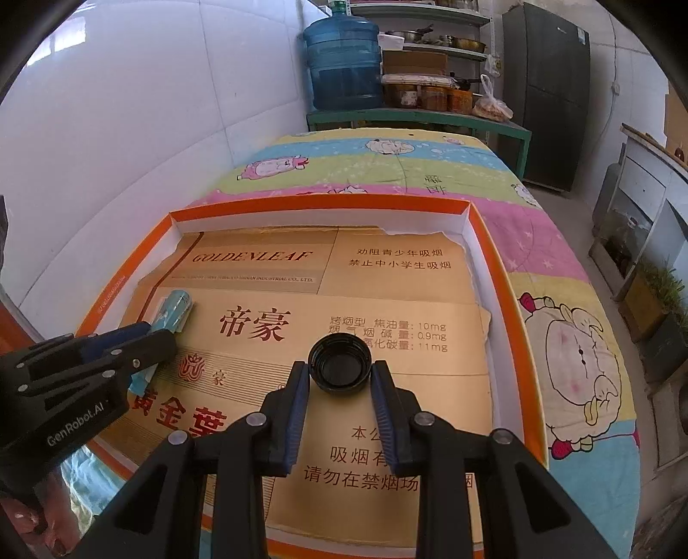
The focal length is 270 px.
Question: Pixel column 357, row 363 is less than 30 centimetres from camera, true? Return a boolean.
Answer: True

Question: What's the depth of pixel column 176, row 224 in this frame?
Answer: Approximately 24.5 centimetres.

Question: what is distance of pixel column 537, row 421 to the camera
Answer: Its depth is about 7.9 centimetres.

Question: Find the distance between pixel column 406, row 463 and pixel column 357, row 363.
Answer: ~6.6 centimetres

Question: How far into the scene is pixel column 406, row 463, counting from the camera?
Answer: About 6.3 centimetres.

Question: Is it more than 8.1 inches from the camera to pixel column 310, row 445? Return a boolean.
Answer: False

